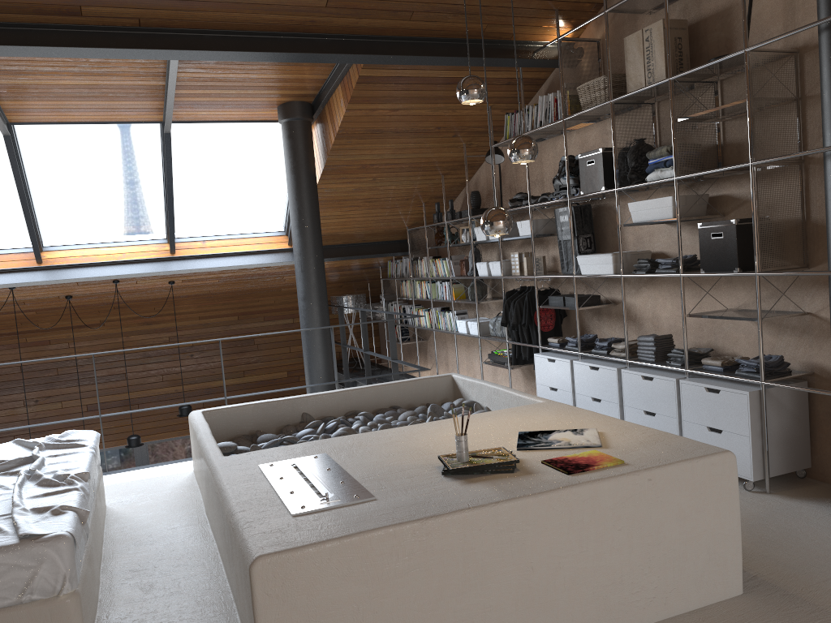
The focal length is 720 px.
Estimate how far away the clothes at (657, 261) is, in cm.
477.5
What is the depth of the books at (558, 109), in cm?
555.6
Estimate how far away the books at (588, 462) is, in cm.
276.0
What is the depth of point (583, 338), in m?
5.59
